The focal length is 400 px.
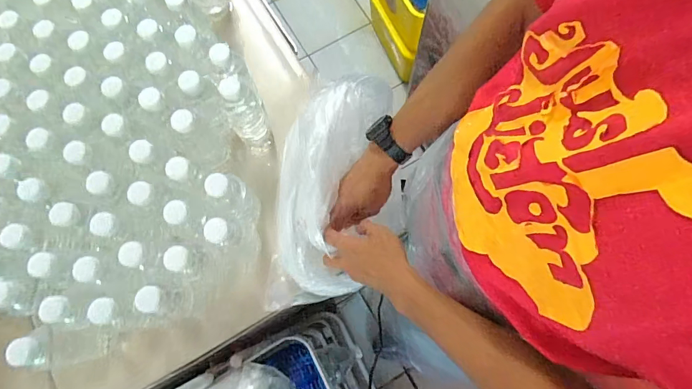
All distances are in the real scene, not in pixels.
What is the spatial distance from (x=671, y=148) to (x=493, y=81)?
0.247 m

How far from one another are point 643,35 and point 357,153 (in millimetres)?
414

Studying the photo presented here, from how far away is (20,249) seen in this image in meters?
0.541

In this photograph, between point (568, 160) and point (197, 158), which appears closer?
point (568, 160)

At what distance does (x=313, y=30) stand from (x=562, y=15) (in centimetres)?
170.5

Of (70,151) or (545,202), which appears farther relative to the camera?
(70,151)

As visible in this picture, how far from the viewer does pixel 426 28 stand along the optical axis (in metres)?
1.040

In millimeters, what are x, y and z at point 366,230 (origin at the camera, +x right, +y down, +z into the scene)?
(29, 51, 561)

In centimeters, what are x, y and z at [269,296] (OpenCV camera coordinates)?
(-12.4, 16.4, 65.0)

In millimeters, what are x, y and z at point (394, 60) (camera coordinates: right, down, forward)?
(199, -550, 1664)

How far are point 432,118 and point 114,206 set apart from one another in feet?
1.503

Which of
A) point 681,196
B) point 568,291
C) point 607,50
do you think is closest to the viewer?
point 681,196

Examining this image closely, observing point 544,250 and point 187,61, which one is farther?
point 187,61

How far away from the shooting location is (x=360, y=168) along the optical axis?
56.0cm

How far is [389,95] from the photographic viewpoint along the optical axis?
630mm

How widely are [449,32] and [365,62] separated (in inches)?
33.72

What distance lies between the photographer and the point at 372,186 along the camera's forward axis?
0.563 m

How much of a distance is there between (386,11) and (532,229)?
130.8 cm

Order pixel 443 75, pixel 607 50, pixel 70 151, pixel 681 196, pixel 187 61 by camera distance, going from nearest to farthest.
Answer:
pixel 681 196, pixel 607 50, pixel 443 75, pixel 70 151, pixel 187 61

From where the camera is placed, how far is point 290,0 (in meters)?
1.758

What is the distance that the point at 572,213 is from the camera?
0.261 meters

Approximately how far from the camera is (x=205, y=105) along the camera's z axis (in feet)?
2.125

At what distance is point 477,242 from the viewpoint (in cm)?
36.6
